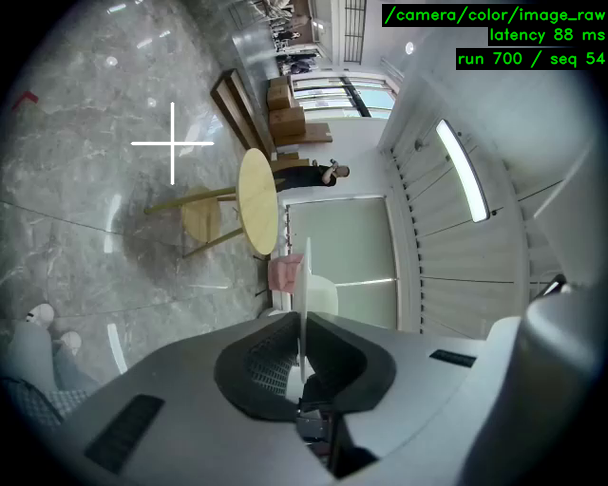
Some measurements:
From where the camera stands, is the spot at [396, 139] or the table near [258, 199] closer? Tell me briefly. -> the table near [258, 199]
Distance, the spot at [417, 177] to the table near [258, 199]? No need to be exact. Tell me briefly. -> Estimated: 9 feet.
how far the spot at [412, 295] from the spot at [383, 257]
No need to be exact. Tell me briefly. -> Straight line: 3 feet.
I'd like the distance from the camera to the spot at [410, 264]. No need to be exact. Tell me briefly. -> About 7 feet from the camera.
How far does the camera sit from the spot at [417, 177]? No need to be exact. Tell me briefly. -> The depth is 6 feet.
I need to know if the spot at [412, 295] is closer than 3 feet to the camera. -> No
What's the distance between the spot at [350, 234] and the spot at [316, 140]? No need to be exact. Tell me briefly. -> Somewhere around 7 feet.
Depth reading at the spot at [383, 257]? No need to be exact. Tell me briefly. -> 8 feet.
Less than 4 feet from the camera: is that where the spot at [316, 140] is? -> No
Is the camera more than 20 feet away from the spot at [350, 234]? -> No
